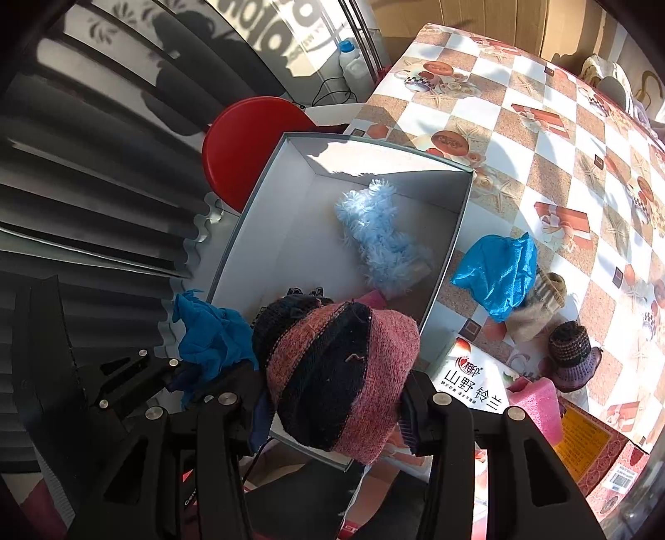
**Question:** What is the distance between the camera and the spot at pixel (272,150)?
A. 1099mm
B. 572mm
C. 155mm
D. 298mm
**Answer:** B

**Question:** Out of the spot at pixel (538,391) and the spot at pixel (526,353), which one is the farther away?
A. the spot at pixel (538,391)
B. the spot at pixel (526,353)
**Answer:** B

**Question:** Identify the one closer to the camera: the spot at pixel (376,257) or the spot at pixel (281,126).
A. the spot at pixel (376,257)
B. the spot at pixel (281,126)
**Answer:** A

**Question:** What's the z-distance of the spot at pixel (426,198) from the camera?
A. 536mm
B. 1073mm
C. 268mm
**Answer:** C

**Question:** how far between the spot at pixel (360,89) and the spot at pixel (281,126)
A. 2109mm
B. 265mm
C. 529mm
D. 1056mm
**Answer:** C

